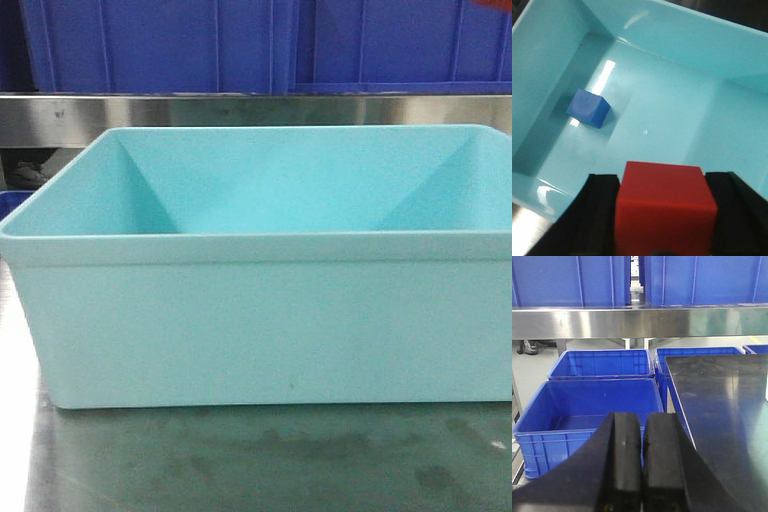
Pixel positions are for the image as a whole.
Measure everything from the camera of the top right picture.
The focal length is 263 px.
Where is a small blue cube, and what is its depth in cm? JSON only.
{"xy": [588, 108], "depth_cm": 32.2}
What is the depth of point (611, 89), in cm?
36.3
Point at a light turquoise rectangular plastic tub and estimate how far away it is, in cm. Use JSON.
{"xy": [521, 70], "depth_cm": 31.1}
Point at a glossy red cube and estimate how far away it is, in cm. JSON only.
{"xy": [663, 184], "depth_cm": 10.0}
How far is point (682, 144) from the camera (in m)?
0.331
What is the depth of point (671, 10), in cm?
27.6
